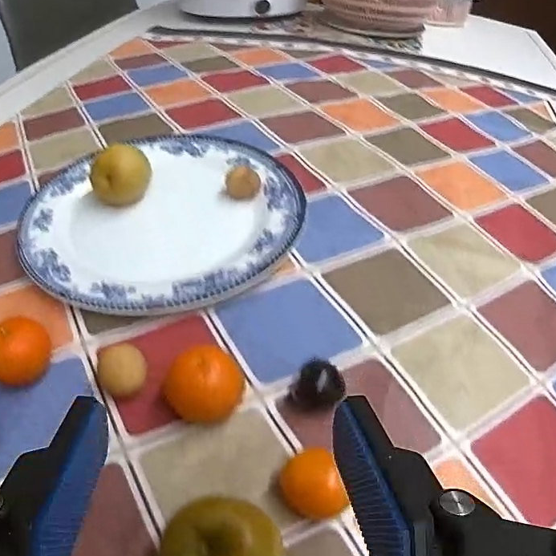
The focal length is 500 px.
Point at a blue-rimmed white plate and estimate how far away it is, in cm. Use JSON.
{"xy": [165, 251], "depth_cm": 34.4}
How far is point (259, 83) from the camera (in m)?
0.576
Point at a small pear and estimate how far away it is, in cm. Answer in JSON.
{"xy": [121, 369], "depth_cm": 24.9}
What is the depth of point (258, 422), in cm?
24.6
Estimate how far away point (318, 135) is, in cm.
46.9
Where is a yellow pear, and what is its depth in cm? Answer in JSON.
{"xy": [121, 175], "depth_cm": 36.2}
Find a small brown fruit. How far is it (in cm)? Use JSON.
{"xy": [243, 183], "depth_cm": 37.3}
